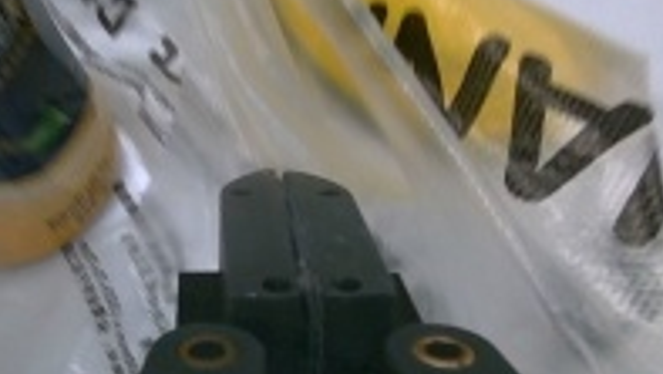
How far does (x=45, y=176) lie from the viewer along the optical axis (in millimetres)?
157

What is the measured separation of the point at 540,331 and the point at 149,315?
90mm

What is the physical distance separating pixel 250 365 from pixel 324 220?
33 millimetres

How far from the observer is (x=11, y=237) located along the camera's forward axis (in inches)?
6.54

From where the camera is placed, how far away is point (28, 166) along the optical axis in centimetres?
15.1

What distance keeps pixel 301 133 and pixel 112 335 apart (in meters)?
0.07

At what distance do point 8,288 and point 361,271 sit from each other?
0.417ft

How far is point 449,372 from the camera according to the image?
2.75 inches

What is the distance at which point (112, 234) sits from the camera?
0.18 meters

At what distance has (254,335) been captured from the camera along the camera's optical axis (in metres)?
0.08

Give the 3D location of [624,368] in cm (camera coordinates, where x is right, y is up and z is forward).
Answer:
(6.3, -4.0, 17.1)

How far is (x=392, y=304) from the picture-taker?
8.4 cm

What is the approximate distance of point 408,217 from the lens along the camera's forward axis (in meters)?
0.17

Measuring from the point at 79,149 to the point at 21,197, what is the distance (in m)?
0.02

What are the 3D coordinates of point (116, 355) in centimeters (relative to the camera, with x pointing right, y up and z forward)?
(-5.2, -4.1, 17.2)

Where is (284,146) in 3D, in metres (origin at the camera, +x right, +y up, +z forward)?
(-0.012, 0.010, 0.186)

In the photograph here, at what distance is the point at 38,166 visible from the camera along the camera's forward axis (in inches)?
6.04
